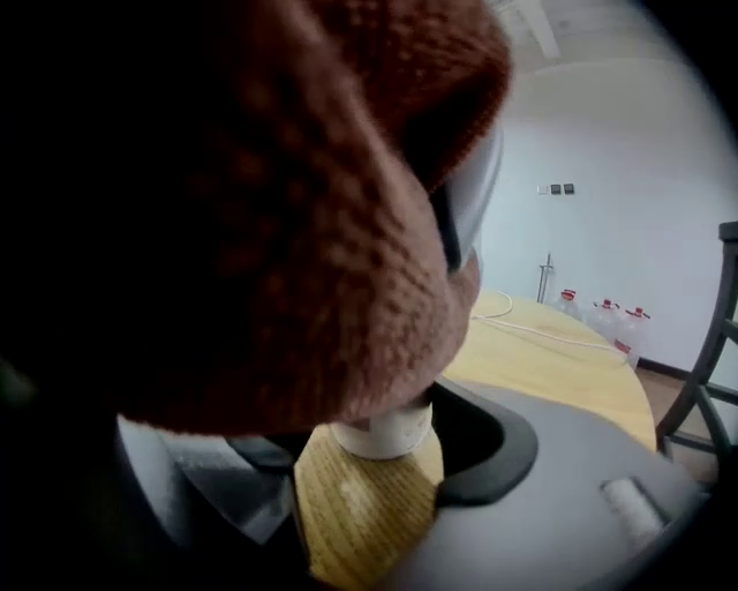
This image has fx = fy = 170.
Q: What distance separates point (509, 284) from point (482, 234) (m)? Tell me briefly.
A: Best guess: 0.55 meters.
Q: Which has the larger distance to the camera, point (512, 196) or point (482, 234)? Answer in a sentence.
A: It's point (482, 234).
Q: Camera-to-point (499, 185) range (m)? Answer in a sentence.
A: It's roughly 1.23 meters from the lens.
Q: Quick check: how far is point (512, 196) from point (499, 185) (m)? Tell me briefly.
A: Best guess: 0.16 meters.
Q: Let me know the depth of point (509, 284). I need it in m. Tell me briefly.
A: Roughly 1.42 meters from the viewpoint.
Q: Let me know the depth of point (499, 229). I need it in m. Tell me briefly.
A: 1.36 meters.
